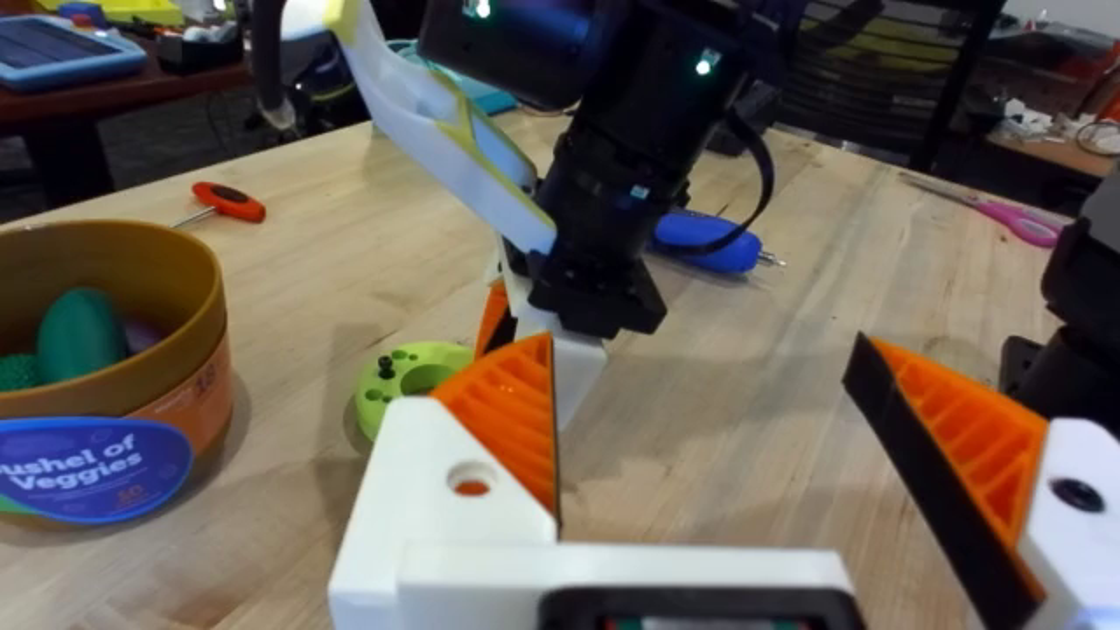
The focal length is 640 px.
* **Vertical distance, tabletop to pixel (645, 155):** 7.3in.
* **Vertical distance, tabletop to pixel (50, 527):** 0.0in.
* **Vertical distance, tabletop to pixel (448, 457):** 8.1in.
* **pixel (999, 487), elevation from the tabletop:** 8.3in.
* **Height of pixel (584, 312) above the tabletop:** 4.8in.
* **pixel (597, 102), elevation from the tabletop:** 7.9in.
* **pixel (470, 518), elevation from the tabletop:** 8.2in.
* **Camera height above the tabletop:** 10.9in.
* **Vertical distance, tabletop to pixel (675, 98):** 8.3in.
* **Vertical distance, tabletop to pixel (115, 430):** 2.6in.
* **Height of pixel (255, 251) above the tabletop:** 0.0in.
